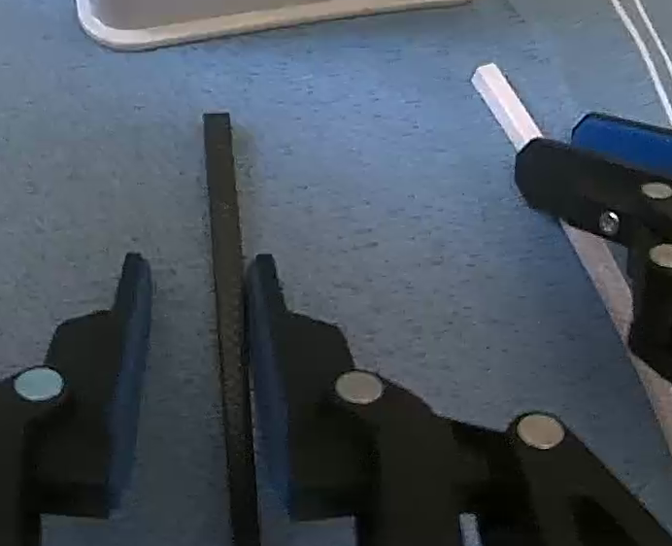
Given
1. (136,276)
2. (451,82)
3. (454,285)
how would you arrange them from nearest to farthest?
(136,276) → (454,285) → (451,82)

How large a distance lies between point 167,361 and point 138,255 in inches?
0.92

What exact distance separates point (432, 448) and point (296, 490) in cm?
1.8

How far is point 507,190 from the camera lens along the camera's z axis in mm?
153

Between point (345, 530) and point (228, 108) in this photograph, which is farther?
point (228, 108)

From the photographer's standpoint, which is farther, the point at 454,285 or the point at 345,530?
the point at 454,285

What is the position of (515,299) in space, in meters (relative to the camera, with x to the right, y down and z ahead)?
(0.044, 0.008, 0.142)

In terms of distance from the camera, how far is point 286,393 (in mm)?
86

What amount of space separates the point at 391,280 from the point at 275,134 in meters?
0.05

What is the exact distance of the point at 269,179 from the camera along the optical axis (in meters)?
0.14

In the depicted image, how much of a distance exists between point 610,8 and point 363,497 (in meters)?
0.19

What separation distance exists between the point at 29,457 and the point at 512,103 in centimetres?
14.7

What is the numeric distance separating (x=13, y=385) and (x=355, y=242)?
8.4 centimetres

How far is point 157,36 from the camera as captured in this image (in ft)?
0.47

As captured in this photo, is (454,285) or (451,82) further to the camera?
(451,82)

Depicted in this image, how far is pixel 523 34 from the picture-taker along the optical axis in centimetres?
17.6

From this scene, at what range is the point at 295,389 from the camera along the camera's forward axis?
87mm

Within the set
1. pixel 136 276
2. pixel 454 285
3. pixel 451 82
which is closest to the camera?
pixel 136 276

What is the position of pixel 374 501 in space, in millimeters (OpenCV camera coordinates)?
(6, 27, 68)

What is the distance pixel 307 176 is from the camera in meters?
0.14

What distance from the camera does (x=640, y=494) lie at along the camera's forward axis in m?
0.13

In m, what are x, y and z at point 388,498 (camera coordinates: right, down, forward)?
(0.007, 0.027, 0.067)

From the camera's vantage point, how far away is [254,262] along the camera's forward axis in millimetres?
119
